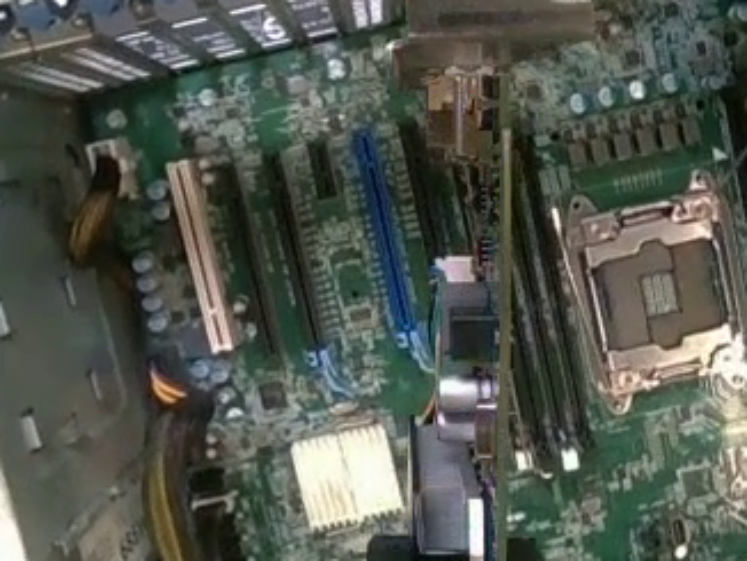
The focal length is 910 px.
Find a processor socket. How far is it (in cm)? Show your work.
Pixel: (651, 266)
Edges: (639, 207), (672, 380)
Size in pixels = √((672 − 639)² + (380 − 207)²) = 176 px
Actual size ≈ 8.0 cm
Distance from the camera = focal length × actual size / size in pixels = 910 × 8.0 / 176 = 41.4 cm
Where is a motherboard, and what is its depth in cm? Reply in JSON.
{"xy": [702, 438], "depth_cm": 41.8}
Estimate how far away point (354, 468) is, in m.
0.414
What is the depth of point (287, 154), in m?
0.401
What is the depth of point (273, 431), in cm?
41.6
